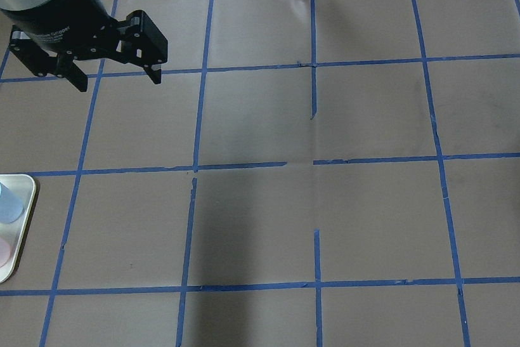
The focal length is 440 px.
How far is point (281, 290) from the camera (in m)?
0.782
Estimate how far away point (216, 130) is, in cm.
92.8
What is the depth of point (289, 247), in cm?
81.5
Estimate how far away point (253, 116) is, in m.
0.939
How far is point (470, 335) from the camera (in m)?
0.738
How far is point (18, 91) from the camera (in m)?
0.996
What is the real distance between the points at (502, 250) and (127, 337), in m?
0.678
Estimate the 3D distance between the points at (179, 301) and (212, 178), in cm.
23.9
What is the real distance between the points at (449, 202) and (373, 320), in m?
0.261
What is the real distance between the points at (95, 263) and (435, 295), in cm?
62.2
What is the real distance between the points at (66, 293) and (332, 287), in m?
0.481
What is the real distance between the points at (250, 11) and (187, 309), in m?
0.683
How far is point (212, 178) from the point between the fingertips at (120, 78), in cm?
36.5
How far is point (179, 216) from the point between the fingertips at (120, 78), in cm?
37.2
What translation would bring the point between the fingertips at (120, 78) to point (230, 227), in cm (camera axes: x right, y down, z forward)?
8.4, 22.0, 29.5
